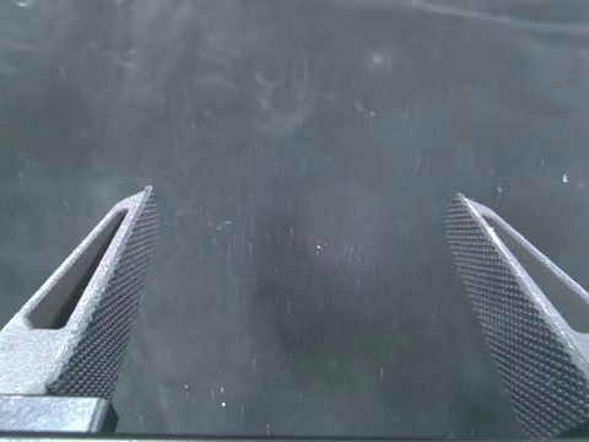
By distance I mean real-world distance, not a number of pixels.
distance between point (129, 66) and point (347, 257) ... 17.6 cm
sensor-to-point (474, 85) distance ... 27.1 cm
depth of point (347, 257) ... 21.2 cm
distance from camera to point (31, 70) ... 23.2 cm
